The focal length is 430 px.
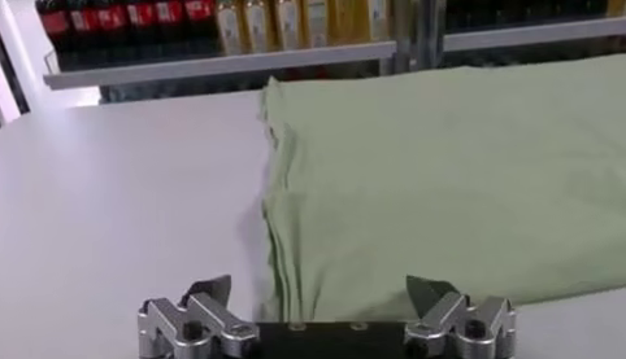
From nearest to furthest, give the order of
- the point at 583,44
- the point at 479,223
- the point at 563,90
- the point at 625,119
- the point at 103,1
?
1. the point at 479,223
2. the point at 625,119
3. the point at 563,90
4. the point at 103,1
5. the point at 583,44

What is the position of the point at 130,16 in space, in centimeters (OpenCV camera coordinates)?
(-44.2, -39.5, 101.2)

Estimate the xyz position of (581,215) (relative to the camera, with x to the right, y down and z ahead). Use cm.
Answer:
(17.9, 2.4, 29.3)

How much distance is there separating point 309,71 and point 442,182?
3.201ft

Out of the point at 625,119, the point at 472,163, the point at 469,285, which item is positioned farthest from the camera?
the point at 625,119

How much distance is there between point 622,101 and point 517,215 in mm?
258

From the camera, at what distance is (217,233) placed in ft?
0.993

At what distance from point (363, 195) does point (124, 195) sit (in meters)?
0.201

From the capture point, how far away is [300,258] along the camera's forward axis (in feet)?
0.884

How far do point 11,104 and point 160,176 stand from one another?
1885mm

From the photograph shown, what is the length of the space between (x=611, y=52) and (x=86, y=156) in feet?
4.825

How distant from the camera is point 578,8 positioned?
1.075 meters

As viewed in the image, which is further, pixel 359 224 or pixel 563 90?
pixel 563 90

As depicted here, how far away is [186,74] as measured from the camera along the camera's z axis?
1.061 meters

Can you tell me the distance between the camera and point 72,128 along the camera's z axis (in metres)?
0.491

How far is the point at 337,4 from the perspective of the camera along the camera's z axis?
3.392 ft

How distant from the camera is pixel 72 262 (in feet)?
0.931

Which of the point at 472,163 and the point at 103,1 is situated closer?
the point at 472,163

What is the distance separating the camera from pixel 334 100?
503 millimetres

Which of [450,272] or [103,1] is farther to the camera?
[103,1]

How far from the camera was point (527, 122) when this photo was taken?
16.77 inches

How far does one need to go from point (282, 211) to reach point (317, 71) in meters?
1.006

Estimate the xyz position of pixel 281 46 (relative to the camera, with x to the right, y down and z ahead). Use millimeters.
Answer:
(-81, -334, 1071)
